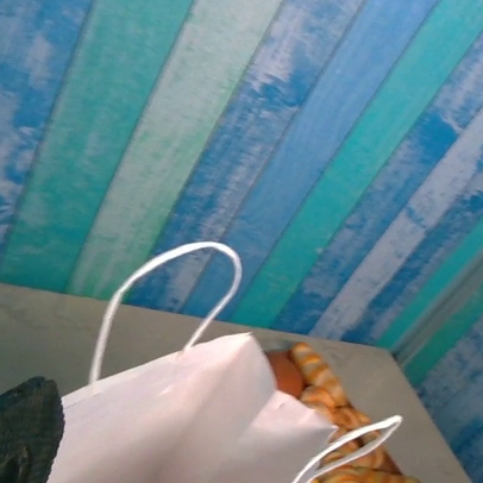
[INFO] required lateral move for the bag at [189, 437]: Left.
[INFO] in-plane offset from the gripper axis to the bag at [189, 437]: Left 8.3 cm / down 28.2 cm.
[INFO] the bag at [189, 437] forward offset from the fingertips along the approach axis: 22.5 cm.
